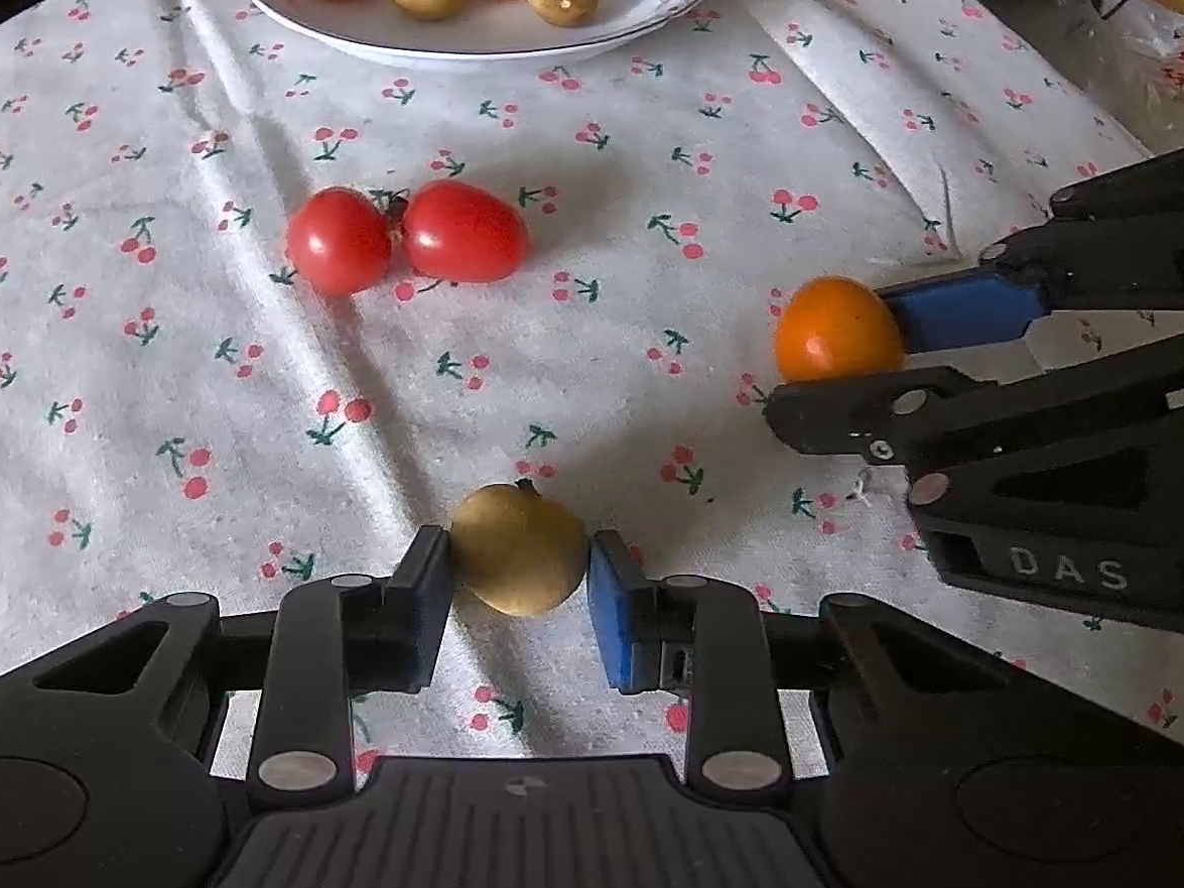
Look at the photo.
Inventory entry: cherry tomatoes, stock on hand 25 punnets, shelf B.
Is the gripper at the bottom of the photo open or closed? It is partly open, with its jaws closed around a small fruit.
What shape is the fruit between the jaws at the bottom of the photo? Roughly round
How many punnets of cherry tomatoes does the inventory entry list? 25 punnets
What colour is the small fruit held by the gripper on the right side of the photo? Orange
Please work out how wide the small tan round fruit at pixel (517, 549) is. Somewhere near 2.8 centimetres.
